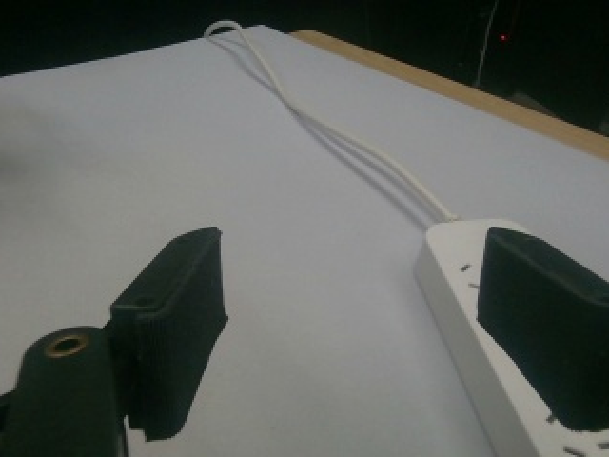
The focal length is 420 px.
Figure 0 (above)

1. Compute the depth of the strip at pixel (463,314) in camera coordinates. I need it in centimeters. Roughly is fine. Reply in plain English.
Roughly 20 cm from the viewpoint.
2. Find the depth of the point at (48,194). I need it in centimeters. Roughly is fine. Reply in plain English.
32 cm, roughly.
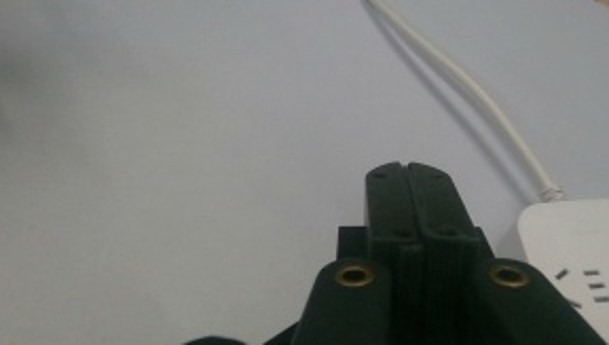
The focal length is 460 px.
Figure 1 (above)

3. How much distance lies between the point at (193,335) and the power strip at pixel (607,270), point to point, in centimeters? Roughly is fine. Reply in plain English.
~20 cm
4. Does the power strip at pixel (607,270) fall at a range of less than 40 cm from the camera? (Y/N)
Y
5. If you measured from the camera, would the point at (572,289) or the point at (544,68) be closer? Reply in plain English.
the point at (572,289)
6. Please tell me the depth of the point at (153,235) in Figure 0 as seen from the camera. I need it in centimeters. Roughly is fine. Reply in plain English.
Roughly 29 cm.
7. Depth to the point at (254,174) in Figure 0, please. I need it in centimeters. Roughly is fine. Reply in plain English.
Roughly 35 cm from the viewpoint.
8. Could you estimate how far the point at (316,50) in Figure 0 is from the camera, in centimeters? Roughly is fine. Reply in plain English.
About 59 cm from the camera.
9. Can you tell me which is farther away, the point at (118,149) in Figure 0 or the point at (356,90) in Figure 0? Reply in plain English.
The point at (356,90) in Figure 0 is more distant.
